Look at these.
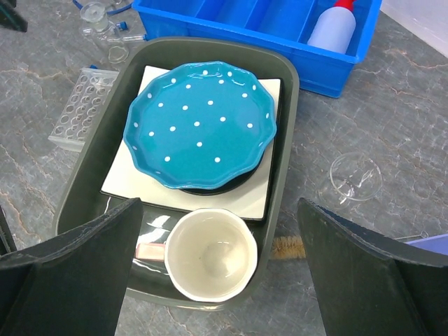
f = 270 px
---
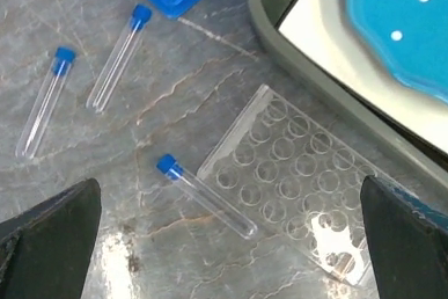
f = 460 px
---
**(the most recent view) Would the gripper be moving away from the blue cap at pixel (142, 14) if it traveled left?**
no

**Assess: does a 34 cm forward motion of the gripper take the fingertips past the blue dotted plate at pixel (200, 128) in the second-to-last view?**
yes

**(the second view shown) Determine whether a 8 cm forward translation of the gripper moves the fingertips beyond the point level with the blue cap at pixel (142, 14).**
no

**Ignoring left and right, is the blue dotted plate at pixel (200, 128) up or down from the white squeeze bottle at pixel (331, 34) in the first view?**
down

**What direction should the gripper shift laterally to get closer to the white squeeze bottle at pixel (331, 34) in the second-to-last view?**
right

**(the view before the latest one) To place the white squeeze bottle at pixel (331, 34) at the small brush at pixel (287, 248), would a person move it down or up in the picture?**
down

